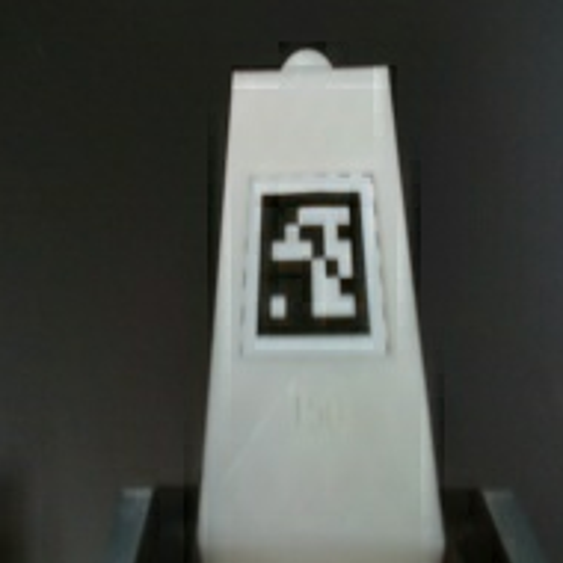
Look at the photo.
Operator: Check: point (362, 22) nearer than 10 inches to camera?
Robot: yep
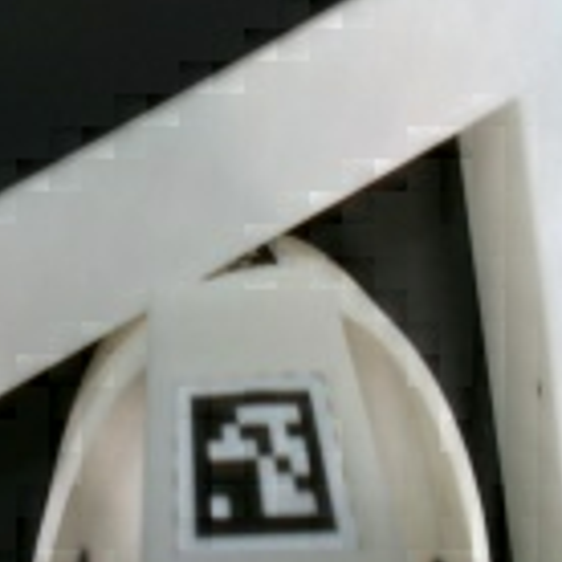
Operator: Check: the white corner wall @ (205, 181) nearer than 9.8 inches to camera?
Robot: yep
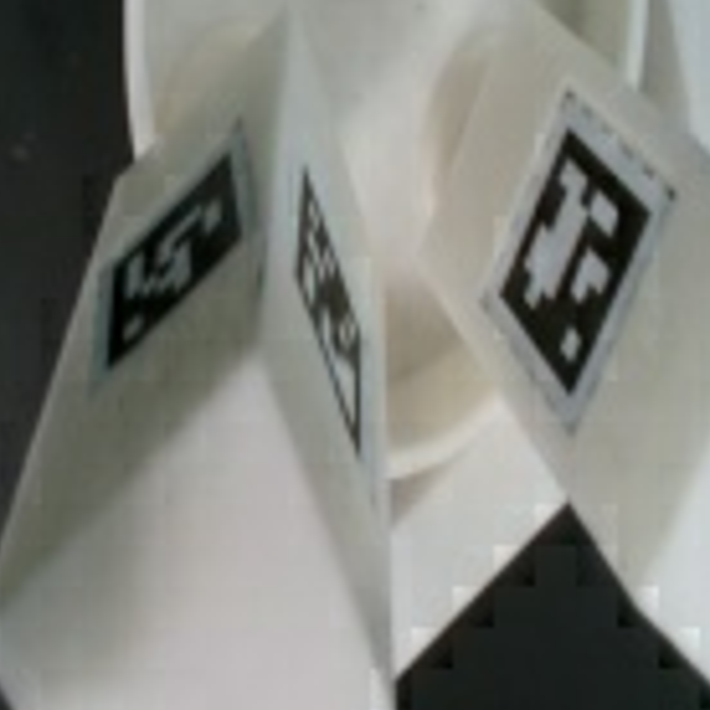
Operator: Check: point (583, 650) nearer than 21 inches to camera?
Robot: yep
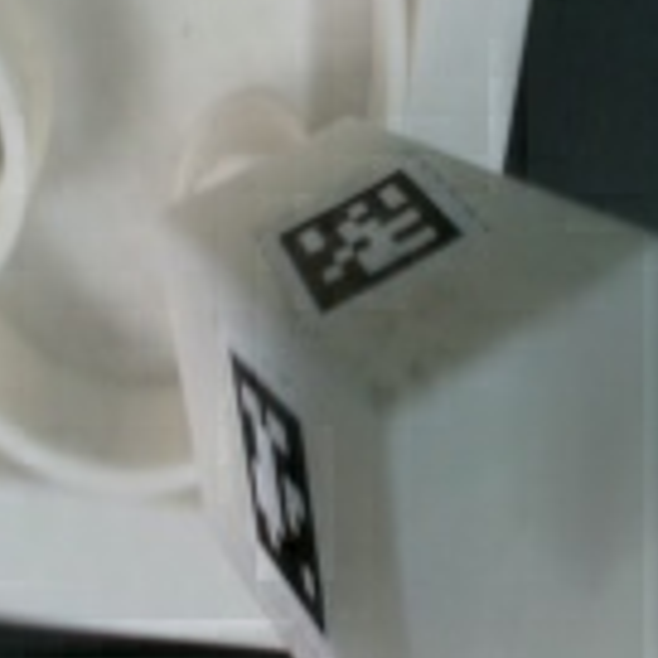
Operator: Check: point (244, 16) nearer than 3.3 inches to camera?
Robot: nope
